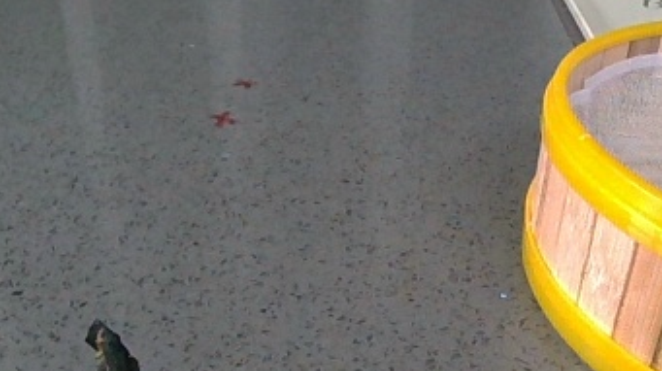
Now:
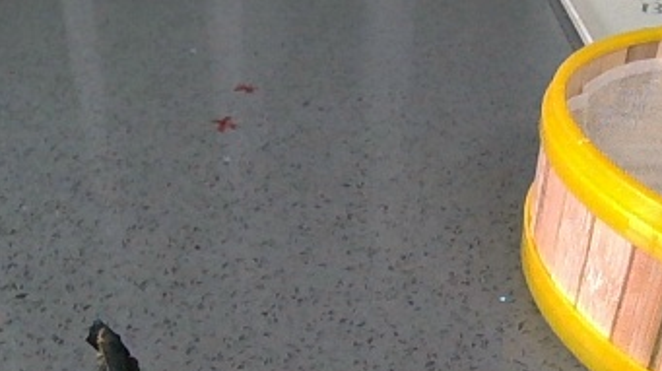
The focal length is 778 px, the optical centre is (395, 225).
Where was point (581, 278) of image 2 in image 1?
[583, 275]
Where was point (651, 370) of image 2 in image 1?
[653, 367]
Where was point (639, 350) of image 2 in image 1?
[641, 348]
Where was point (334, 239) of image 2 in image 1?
[334, 236]
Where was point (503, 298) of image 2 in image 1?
[504, 295]
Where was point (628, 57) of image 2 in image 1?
[629, 52]
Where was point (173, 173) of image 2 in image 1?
[171, 169]
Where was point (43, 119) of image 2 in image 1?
[40, 115]
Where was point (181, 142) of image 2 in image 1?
[179, 138]
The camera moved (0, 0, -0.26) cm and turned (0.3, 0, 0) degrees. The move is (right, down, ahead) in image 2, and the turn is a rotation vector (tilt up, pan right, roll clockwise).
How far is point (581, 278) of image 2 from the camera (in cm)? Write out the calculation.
Same point in image 1: (583, 275)
Lens distortion: small
With the camera's turn undone = (583, 275) rotated by (-0.3, 0, 0) degrees = (583, 279)
Disparity in x = 583 - 581 = 2 px, too small to triangulate
Estimated depth ≈ 25.0 cm
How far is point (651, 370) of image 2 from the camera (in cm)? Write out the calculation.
Same point in image 1: (653, 367)
Lens distortion: small
With the camera's turn undone = (653, 367) rotated by (-0.3, 0, 0) degrees = (653, 371)
Disparity in x = 653 - 651 = 2 px, too small to triangulate
Estimated depth ≈ 23.3 cm
